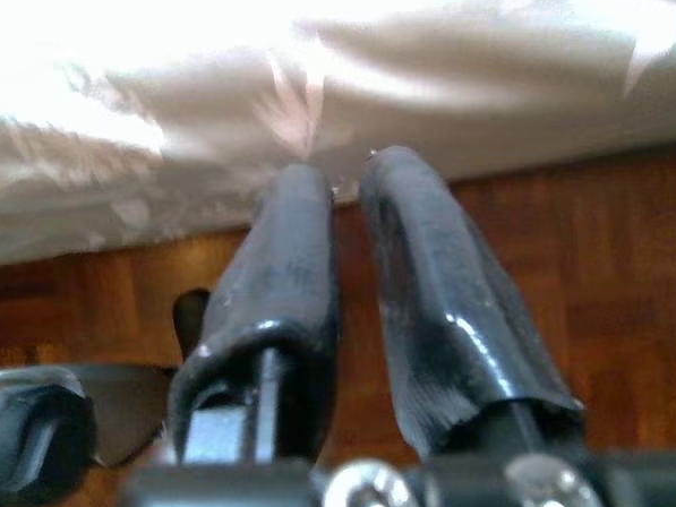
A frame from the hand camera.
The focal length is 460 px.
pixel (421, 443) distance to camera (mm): 75
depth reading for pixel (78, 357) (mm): 740
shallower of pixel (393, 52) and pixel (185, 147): pixel (393, 52)
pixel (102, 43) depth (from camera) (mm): 248
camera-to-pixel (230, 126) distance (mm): 269
